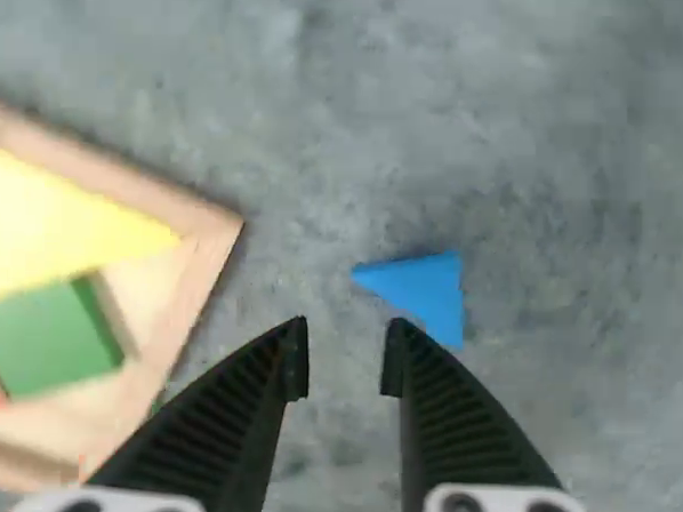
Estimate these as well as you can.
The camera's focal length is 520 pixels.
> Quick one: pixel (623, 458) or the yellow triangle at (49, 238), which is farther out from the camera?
Pixel (623, 458).
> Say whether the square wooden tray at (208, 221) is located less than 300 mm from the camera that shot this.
Yes.
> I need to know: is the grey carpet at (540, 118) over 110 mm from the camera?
Yes.
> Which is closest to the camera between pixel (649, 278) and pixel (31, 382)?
Pixel (31, 382).
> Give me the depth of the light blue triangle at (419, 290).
174 mm.
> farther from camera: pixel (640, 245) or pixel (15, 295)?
Pixel (640, 245).
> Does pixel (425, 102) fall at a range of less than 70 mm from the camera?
No.
